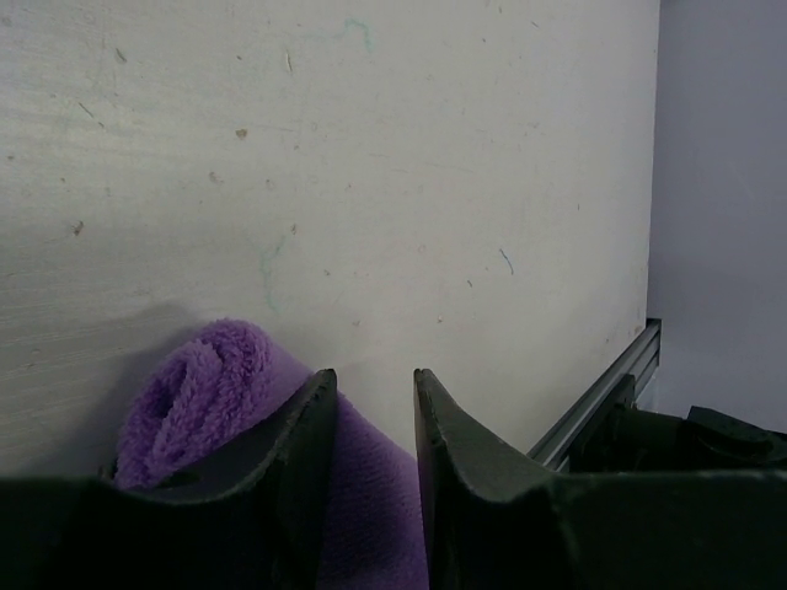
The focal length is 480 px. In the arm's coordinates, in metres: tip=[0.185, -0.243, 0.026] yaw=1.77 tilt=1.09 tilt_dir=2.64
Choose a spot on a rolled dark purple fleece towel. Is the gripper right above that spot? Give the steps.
Rolled dark purple fleece towel: at (204, 393)
Where the gripper would land: (316, 365)
Error right in the image ≈ -0.055 m
Error up in the image ≈ 0.008 m (as if seen from straight overhead; perspective puts the point's pixel below the landing spot)
Image right, in the arm's axes = (cos(yaw), sin(yaw)) = (cos(1.77), sin(1.77)) = (-0.198, 0.980)
Image up, in the arm's axes = (-sin(yaw), cos(yaw)) = (-0.980, -0.198)
Move = error right * image right + error up * image up = -0.055 * (-0.198, 0.980) + 0.008 * (-0.980, -0.198) = (0.003, -0.055) m
Target = tip + move = (0.185, -0.243) + (0.003, -0.055) = (0.188, -0.298) m
Distance to move = sqrt(0.003^2 + (-0.055)^2) = 0.055 m
Lined up (within 0.02 m)? 0.055 >= 0.02, so no
